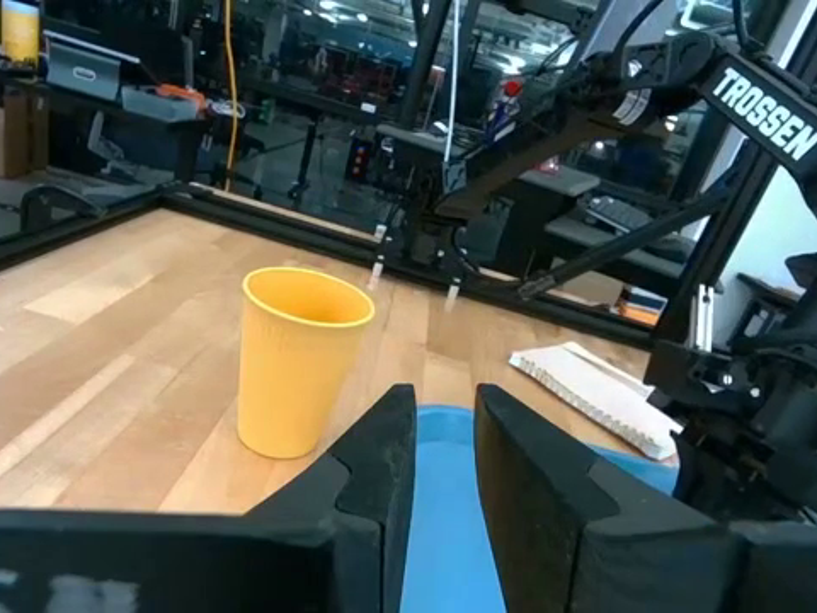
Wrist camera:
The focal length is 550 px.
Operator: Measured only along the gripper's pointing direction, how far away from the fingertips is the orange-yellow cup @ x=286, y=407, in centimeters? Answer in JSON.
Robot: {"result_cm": 21.6}
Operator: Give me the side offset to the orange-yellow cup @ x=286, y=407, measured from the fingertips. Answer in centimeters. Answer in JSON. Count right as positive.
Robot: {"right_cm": -7.8}
